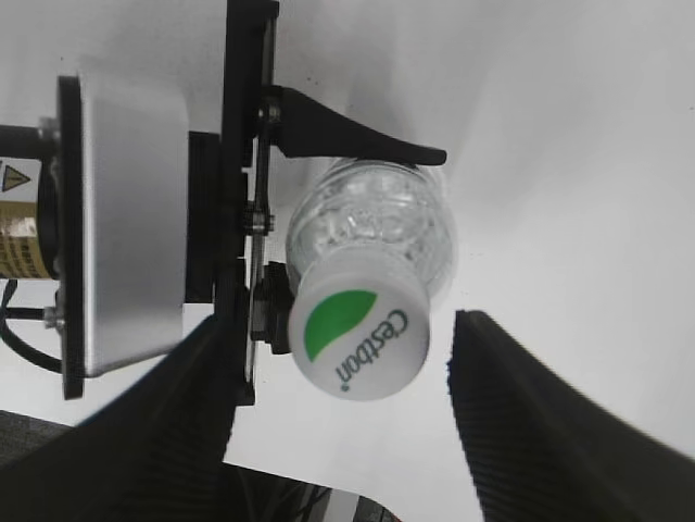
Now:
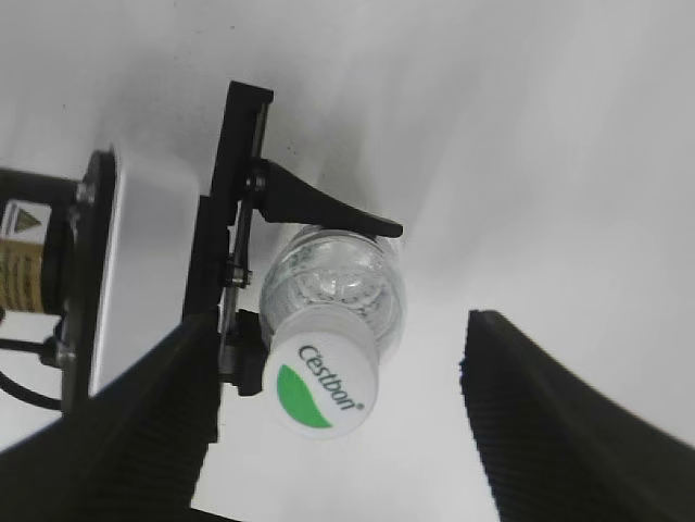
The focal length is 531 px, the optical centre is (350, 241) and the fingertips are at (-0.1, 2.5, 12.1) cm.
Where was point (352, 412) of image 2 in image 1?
[398, 371]
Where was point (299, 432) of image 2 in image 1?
[337, 394]
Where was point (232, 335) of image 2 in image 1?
[261, 289]
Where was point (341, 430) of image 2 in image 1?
[386, 390]
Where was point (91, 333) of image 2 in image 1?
[79, 295]
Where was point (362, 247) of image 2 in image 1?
[401, 178]
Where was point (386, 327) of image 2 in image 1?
[435, 268]
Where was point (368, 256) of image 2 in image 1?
[409, 187]
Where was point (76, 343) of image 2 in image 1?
[64, 308]
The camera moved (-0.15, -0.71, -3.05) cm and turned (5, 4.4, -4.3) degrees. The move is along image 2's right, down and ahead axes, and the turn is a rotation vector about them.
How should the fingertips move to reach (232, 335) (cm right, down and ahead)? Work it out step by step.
In image 1: (261, 289)
Lens distortion: small
With the camera's turn undone = (261, 289) rotated by (-5, -4.4, 4.3) degrees = (212, 329)
Disparity in x = 212 - 232 = -20 px
Pixels from centre = 212 - 350 = -138 px
Depth = (focal length × move right - pixels from centre × move ahead) / disparity = (531 × (-0.15) - (-138) × (-3.05)) / (-20) = (-79.65 - 420.9) / (-20) = -500.55 / (-20) = 25.0 cm
Right of the camera = (x - centre x) × depth / focal length = (232 - 350) × 25.0 / 531 = -5.6 cm
Down from the camera = (y - centre y) × depth / focal length = (335 - 241) × 25.0 / 531 = 4.4 cm
Offset = (right, down, depth) - fingertips = (-5.6, 4.4, 25.0) - (-0.1, 2.5, 12.1) = (-5.5, 1.9, 12.9) cm
Between the fingers? no
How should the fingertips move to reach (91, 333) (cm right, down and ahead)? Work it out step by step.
In image 1: (79, 295)
Lens distortion: small
With the camera's turn undone = (79, 295) rotated by (-5, -4.4, 4.3) degrees = (17, 322)
Disparity in x = 17 - 91 = -74 px
Pixels from centre = 17 - 350 = -333 px
Depth = (focal length × move right - pixels from centre × move ahead) / disparity = (531 × (-0.15) - (-333) × (-3.05)) / (-74) = (-79.65 - 1015.65) / (-74) = -1095.3 / (-74) = 14.8 cm
Right of the camera = (x - centre x) × depth / focal length = (91 - 350) × 14.8 / 531 = -7.2 cm
Down from the camera = (y - centre y) × depth / focal length = (333 - 241) × 14.8 / 531 = 2.6 cm
Offset = (right, down, depth) - fingertips = (-7.2, 2.6, 14.8) - (-0.1, 2.5, 12.1) = (-7.1, 0.1, 2.7) cm
Between the fingers? no
